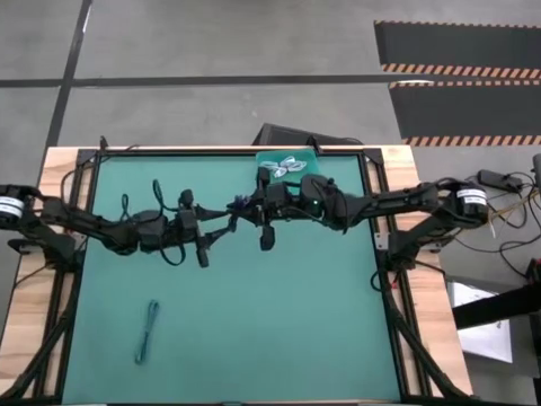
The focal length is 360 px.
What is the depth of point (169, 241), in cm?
82.7
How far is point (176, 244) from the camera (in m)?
0.837
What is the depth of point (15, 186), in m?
0.706
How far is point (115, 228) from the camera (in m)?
0.805
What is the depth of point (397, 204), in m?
0.724
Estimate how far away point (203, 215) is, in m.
0.861
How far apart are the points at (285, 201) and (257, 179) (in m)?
0.148
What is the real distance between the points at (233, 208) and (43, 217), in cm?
38.2
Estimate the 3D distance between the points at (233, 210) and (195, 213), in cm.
11.7
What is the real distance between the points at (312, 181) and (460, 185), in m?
0.290
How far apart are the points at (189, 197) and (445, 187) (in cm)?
53.7
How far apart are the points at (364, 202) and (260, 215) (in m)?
0.225
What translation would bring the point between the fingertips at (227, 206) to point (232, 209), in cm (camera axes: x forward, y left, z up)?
-0.7, -1.2, -0.5
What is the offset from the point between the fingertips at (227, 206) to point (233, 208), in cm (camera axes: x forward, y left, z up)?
-0.8, -1.5, -0.2
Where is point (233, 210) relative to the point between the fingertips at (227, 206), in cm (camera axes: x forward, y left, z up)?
-0.3, -1.5, -0.7
